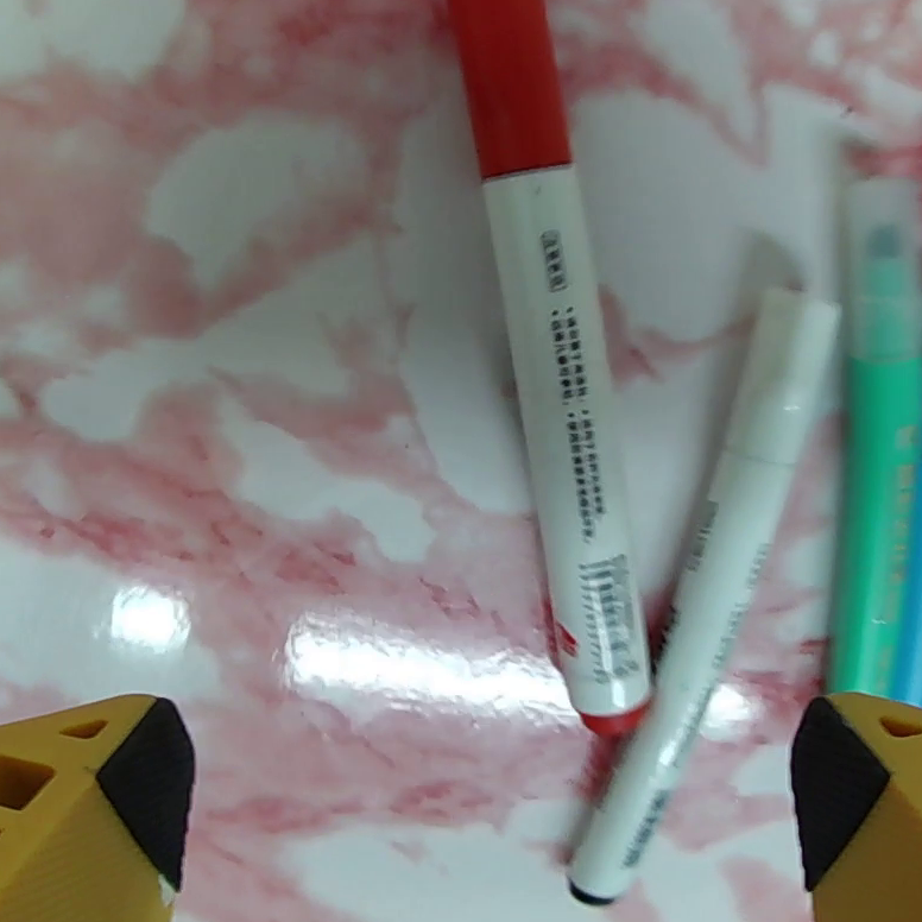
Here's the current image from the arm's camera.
Starting at the white cap located at (x=791, y=346) and applying the offset to the red cap located at (x=496, y=7) twice, on which side of the red cap located at (x=496, y=7) do you land, left or right? left
If you edit the photo so the red cap located at (x=496, y=7) and the white cap located at (x=791, y=346) trade places, would the red cap located at (x=496, y=7) then be on the left or right of the white cap located at (x=791, y=346)? right
